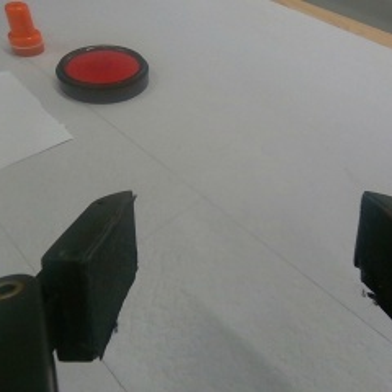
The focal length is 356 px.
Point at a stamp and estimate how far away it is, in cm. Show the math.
Location: (22, 28)
Edges: (8, 32), (33, 26)
Apparent span = sqrt((33 - 8)^2 + (32 - 26)^2) = 26 px
Physical span ≈ 2.1 cm
Depth = focal length * physical span / apparent span = 356 * 2.1 / 26 = 28.8 cm
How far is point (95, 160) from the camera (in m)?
0.217
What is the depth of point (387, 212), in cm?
8.5
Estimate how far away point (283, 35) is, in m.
0.368
